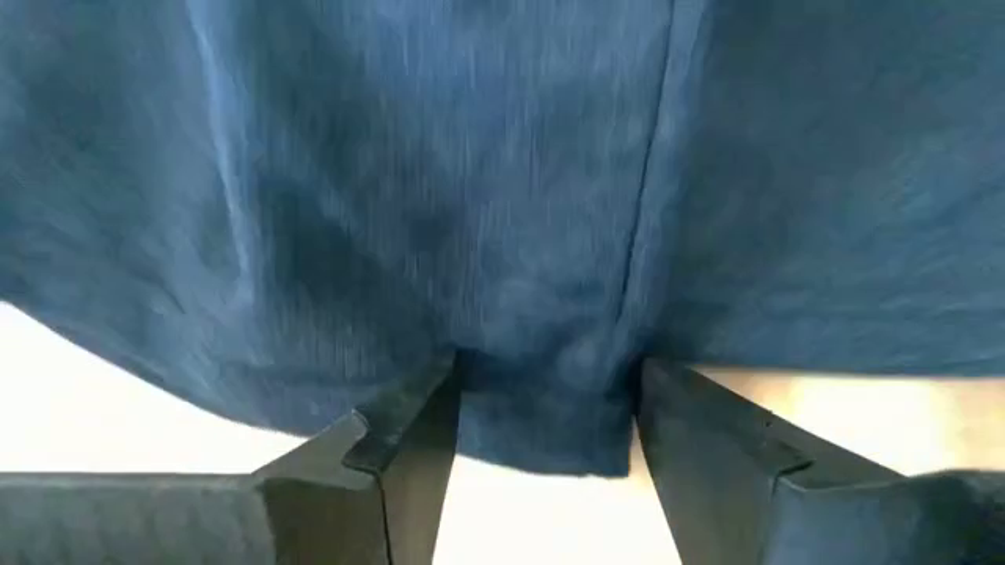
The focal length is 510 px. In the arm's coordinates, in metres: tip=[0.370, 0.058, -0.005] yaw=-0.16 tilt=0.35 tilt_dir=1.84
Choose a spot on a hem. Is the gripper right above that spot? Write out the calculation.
Hem: pixel (542, 424)
Going straight down, the gripper lands at: (553, 375)
Error right in the picture: about -0.002 m
Error up in the picture: about -0.011 m
Picture right, in the arm's axes = (cos(yaw), sin(yaw)) = (cos(-0.16), sin(-0.16)) = (0.987, -0.159)
Picture up, in the arm's axes = (-sin(yaw), cos(yaw)) = (0.159, 0.987)
Move = error right * picture right + error up * picture up = -0.002 * (0.987, -0.159) + (-0.011) * (0.159, 0.987) = (-0.004, -0.011) m
Target = tip + move = (0.370, 0.058) + (-0.004, -0.011) = (0.366, 0.047) m
Length of the move = sqrt((-0.004)^2 + (-0.011)^2) = 0.012 m
Lined up (within 0.02 m)? 0.012 < 0.02, so yes
